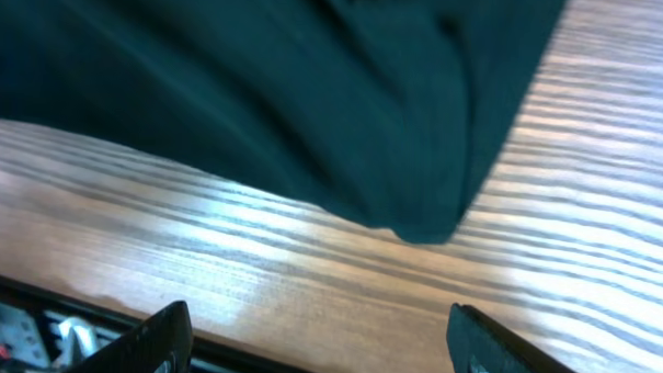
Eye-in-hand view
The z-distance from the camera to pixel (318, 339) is 24.8 cm.
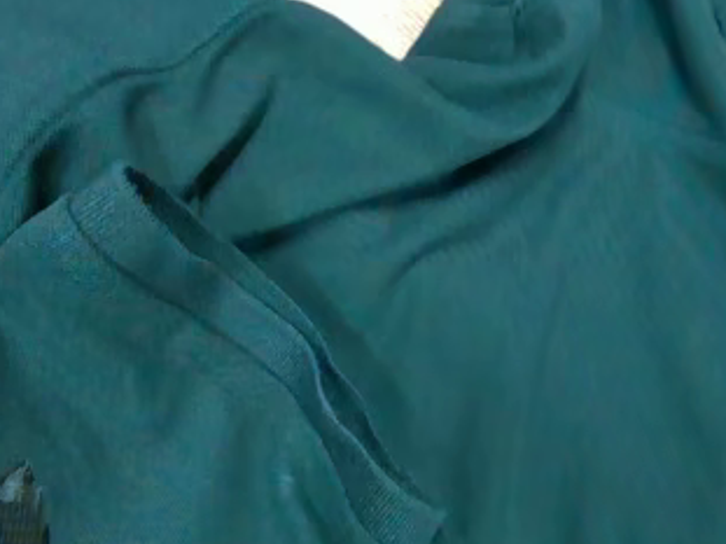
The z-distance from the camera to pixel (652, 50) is 29.0 cm.
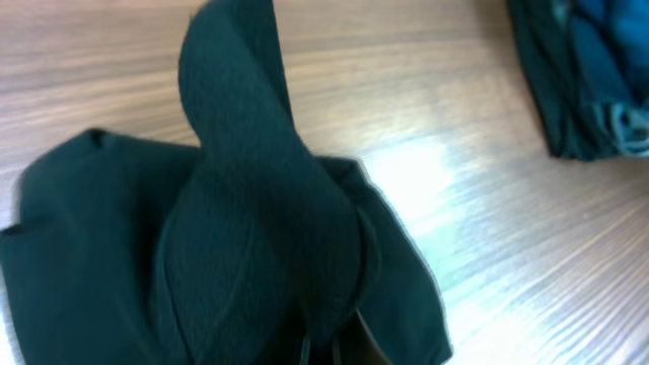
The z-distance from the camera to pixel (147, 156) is 20.8 cm.
